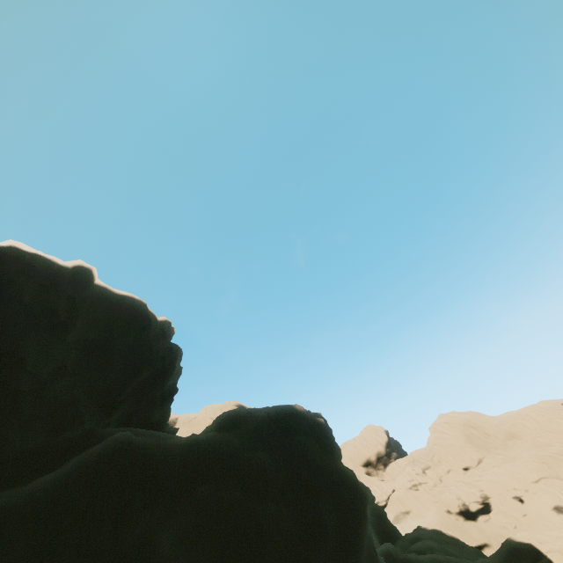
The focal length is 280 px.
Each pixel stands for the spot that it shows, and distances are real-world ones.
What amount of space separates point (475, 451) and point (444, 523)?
1497 cm

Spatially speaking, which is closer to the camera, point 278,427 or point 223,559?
point 223,559

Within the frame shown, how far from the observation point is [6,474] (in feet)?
59.2

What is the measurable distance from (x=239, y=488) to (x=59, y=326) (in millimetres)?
20807

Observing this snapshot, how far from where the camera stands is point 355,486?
56.4ft

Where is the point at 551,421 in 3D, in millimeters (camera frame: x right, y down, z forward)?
(49178, 25592, 51344)

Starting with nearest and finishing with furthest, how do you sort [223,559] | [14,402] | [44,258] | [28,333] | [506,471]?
1. [223,559]
2. [14,402]
3. [28,333]
4. [44,258]
5. [506,471]

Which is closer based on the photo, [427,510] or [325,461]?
[325,461]

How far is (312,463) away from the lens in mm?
18141

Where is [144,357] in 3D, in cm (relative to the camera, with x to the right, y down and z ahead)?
(-1545, 860, 3180)

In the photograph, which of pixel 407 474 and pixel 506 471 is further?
pixel 407 474

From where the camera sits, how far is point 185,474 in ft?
58.8

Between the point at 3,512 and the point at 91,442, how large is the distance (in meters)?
6.56

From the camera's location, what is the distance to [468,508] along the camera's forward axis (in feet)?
160

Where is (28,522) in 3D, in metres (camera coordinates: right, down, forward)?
(-13.04, 12.45, 14.52)

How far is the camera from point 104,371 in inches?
1097

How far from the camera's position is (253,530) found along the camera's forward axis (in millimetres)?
13555

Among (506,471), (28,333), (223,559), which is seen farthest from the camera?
(506,471)

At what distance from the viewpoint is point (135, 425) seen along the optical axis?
27922 mm

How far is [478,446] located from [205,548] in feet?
215

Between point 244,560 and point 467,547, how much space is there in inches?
1277

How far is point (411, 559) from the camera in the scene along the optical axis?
22.0m

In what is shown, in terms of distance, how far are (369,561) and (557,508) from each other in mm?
47724
